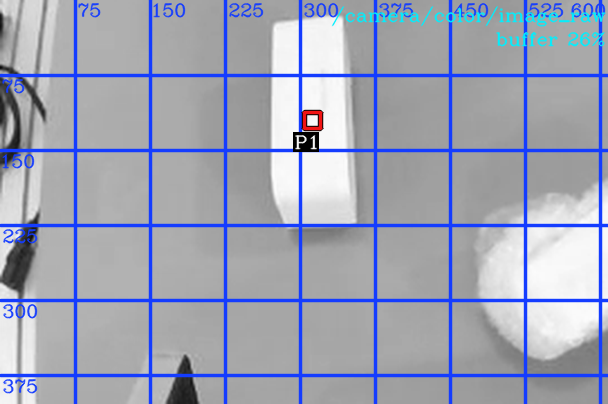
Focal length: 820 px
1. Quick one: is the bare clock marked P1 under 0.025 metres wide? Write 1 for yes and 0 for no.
0
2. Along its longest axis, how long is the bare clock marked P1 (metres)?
0.138 metres.
